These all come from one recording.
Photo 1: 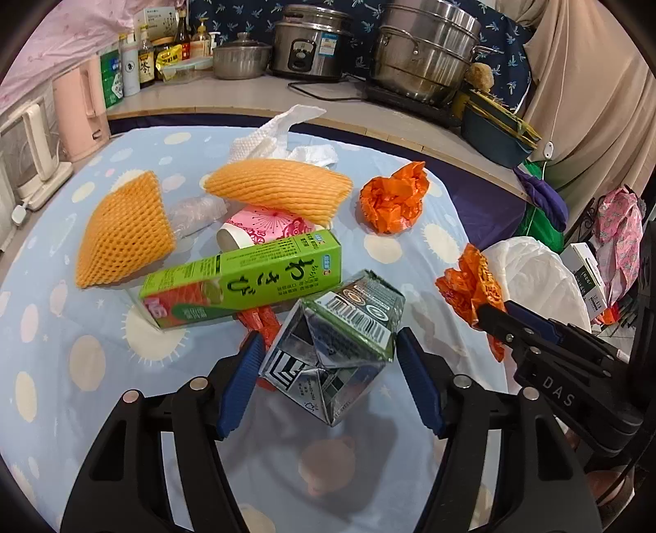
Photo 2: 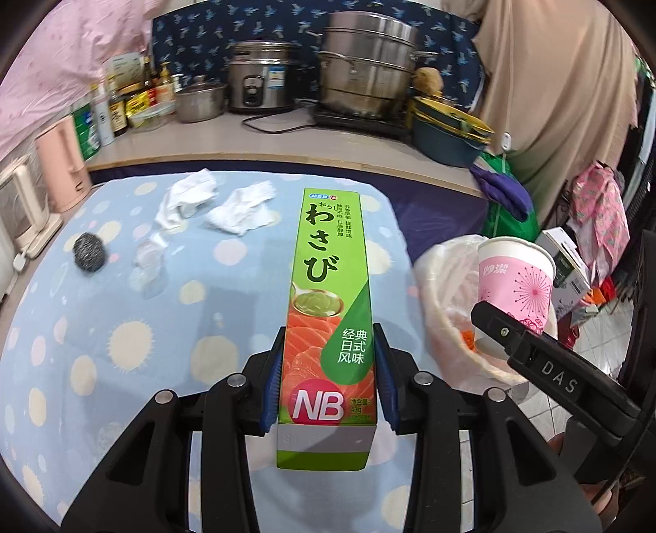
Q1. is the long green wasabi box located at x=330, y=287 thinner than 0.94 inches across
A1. no

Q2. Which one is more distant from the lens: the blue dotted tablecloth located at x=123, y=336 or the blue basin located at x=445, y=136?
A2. the blue basin

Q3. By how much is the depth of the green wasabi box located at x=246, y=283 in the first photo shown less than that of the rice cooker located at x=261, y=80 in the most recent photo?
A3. 16.6 inches

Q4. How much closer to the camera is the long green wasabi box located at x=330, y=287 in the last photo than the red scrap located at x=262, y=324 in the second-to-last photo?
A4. 2.2 inches

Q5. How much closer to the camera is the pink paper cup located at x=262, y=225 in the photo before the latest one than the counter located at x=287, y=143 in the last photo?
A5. 12.6 inches

